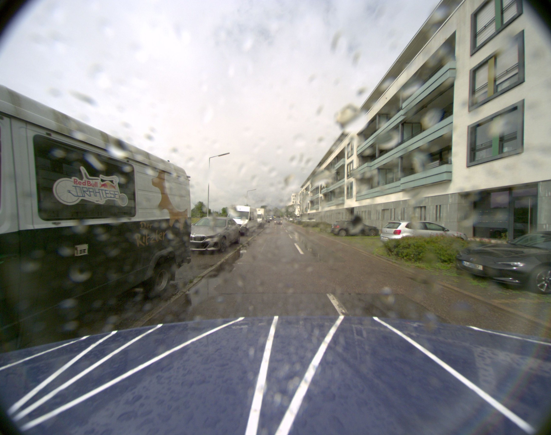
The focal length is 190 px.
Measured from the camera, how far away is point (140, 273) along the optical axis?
3.14m

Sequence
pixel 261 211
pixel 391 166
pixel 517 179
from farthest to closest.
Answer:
pixel 261 211, pixel 391 166, pixel 517 179

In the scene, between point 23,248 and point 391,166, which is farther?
point 391,166

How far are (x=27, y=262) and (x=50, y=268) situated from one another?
204mm

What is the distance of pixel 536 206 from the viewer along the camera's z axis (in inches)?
389

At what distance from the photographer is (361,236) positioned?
1646 cm

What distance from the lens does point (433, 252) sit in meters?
6.50

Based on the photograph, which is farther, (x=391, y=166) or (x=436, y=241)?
(x=391, y=166)

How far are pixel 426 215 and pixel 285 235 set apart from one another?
11.9 metres

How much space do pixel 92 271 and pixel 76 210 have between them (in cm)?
71

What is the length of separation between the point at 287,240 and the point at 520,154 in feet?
42.7

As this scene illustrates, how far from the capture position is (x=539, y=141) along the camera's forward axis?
8981 millimetres

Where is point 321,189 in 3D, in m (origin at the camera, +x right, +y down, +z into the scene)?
(12.69, -8.50, 54.52)

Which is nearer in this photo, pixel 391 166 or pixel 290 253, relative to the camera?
pixel 290 253

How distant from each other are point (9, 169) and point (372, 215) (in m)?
27.6

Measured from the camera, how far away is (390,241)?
31.3ft

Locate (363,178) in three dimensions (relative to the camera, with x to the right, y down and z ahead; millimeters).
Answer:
(13550, -6394, 30122)

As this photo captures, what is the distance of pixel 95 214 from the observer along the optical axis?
232 centimetres

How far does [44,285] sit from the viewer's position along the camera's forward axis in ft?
5.95

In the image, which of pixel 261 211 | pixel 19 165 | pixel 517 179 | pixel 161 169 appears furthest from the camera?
pixel 261 211

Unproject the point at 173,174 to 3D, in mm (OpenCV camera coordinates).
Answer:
(-2253, -983, 4211)

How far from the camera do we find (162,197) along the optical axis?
3733 millimetres

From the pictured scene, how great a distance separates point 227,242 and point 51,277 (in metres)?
7.16
